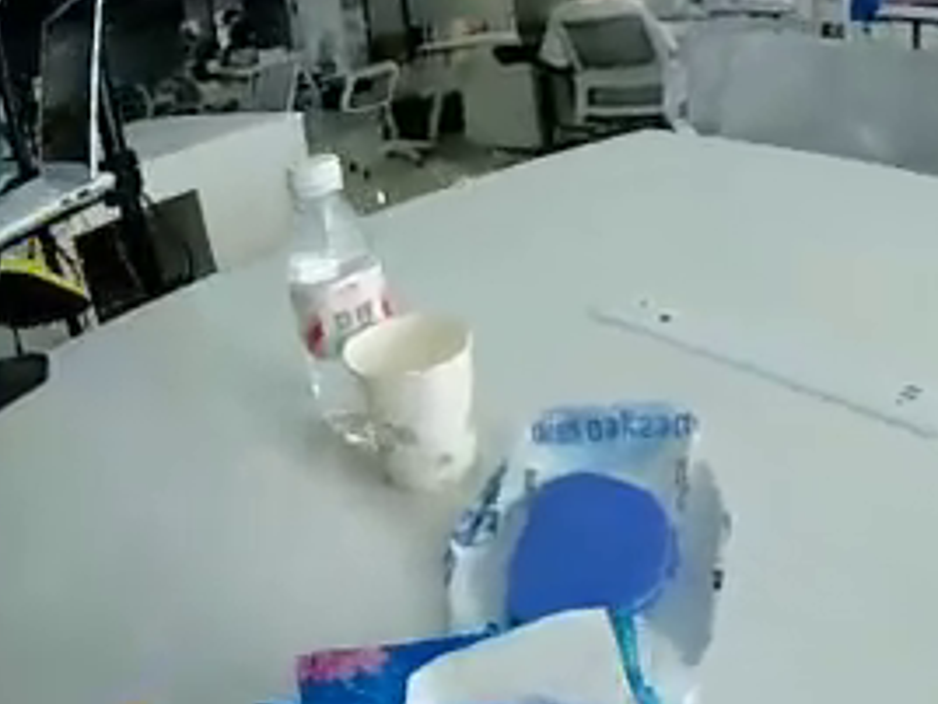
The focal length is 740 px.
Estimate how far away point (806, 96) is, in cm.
124.9
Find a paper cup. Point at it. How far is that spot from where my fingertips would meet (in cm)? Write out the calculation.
Where the fingertips would meet: pixel (631, 699), depth ≈ 12.8 cm
Paper cup: pixel (414, 422), depth ≈ 38.3 cm
Forward = object depth − fingertip depth = 38.3 − 12.8 = 25.5 cm
Right of the fingertips ≈ -9.3 cm
Down from the fingertips ≈ -4.3 cm
Straight-line distance = √(forward² + right² + down²) = √(25.5² + (-9.3)² + (-4.3)²) = 27.5 cm
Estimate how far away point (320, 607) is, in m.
0.34
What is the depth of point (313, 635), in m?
0.33
